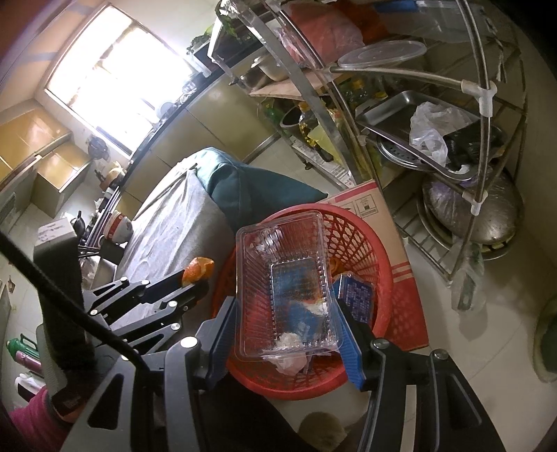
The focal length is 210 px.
Prompt: Depth of pixel 329,247 from the viewer?
Response: 324 millimetres.

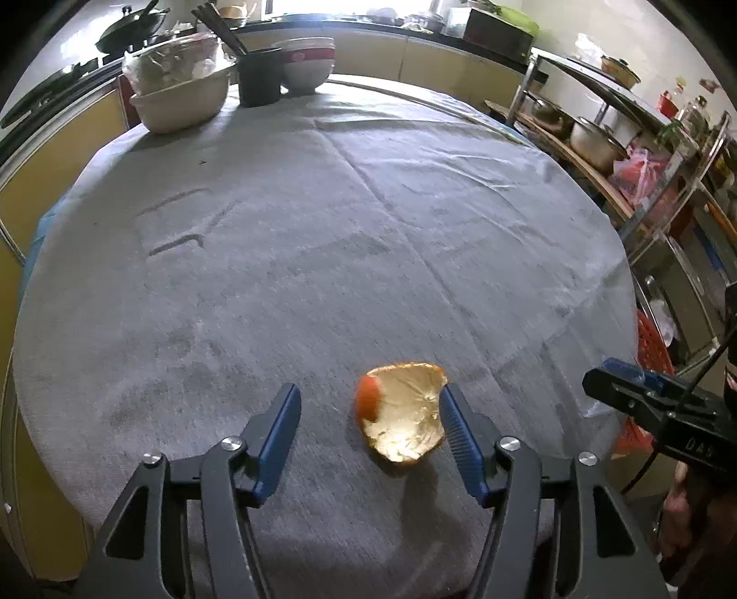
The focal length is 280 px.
Prompt: Depth of pixel 541,120 from the viewer?
Response: 670 millimetres.

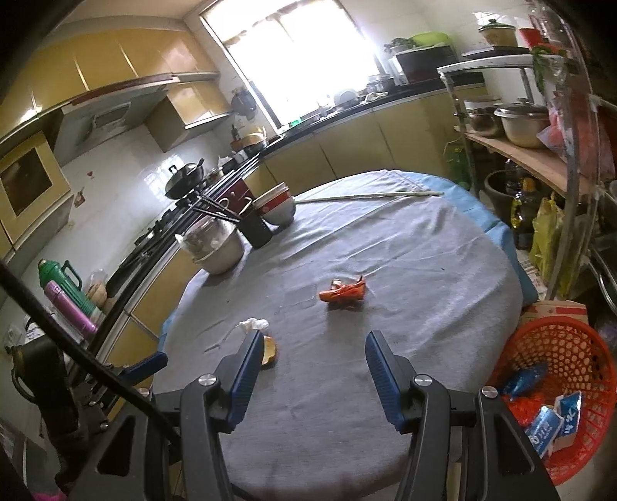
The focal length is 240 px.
Prompt: Depth of pixel 372,259 from the viewer?
Response: 410 millimetres.

